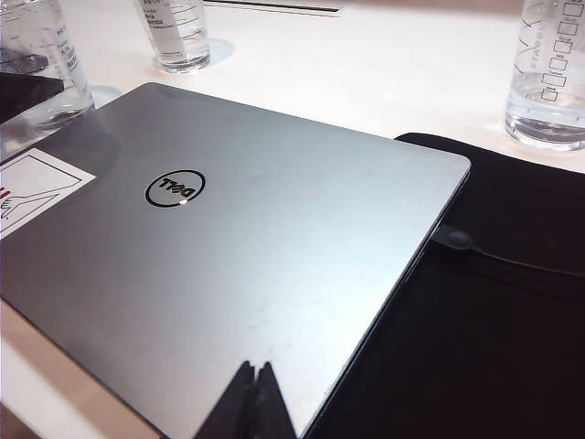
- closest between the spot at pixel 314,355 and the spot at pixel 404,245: the spot at pixel 314,355
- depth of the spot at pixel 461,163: 27 centimeters
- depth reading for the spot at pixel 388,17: 56 centimeters
